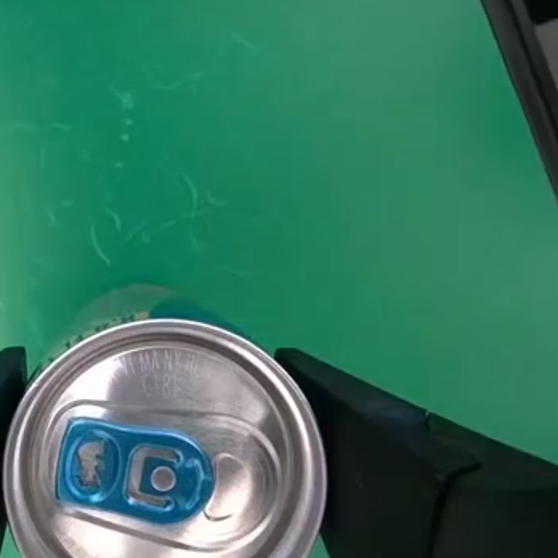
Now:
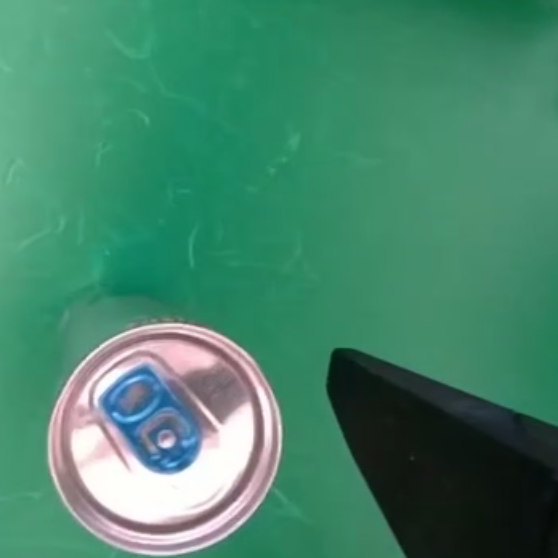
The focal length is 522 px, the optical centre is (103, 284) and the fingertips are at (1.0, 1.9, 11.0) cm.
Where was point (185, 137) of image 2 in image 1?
[33, 158]
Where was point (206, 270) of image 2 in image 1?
[124, 259]
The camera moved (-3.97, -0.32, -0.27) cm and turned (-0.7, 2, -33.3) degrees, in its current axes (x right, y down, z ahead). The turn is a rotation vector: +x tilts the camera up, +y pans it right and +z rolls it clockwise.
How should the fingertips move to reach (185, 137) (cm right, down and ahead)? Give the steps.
Match in image 1: (33, 158)
Lens distortion: small
Without the rotation = (33, 158) rotated by (0.7, -2, 33.3) degrees = (98, 128)
Parallax in x = 98 − 185 = -87 px
Pixels from centre = 98 − 103 = -5 px
Depth = (focal length × move right − pixels from centre × move ahead) ÷ parallax = (522 × (-3.97) − (-5) × (-0.27)) ÷ (-87) = (-2072.34 − 1.35) ÷ (-87) = -2073.69 ÷ (-87) = 23.8 cm
Right of the camera = (x − centre x) × depth ÷ focal length = (185 − 103) × 23.8 ÷ 522 = 3.7 cm
Down from the camera = (y − centre y) × depth ÷ focal length = (137 − 284) × 23.8 ÷ 522 = -6.7 cm
From the fingertips = (right, down, depth) − fingertips = (3.7, -6.7, 23.8) − (1.0, 1.9, 11.0) = (2.7, -8.6, 12.8) cm
Would closing now pinch that exact spot? no
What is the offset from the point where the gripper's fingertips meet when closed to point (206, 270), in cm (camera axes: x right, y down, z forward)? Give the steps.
Match in image 1: (124, 259)
Lens distortion: small
Without the rotation = (124, 259) rotated by (0.7, -2, 33.3) degrees = (119, 263)
Parallax in x = 119 − 206 = -87 px
Pixels from centre = 119 − 103 = 16 px
Depth = (focal length × move right − pixels from centre × move ahead) ÷ parallax = (522 × (-3.97) − 16 × (-0.27)) ÷ (-87) = (-2072.34 − (-4.32)) ÷ (-87) = -2068.02 ÷ (-87) = 23.8 cm
Right of the camera = (x − centre x) × depth ÷ focal length = (206 − 103) × 23.8 ÷ 522 = 4.7 cm
Down from the camera = (y − centre y) × depth ÷ focal length = (270 − 284) × 23.8 ÷ 522 = -0.6 cm
From the fingertips = (right, down, depth) − fingertips = (4.7, -0.6, 23.8) − (1.0, 1.9, 11.0) = (3.7, -2.5, 12.8) cm
Would closing now pinch that exact spot? no
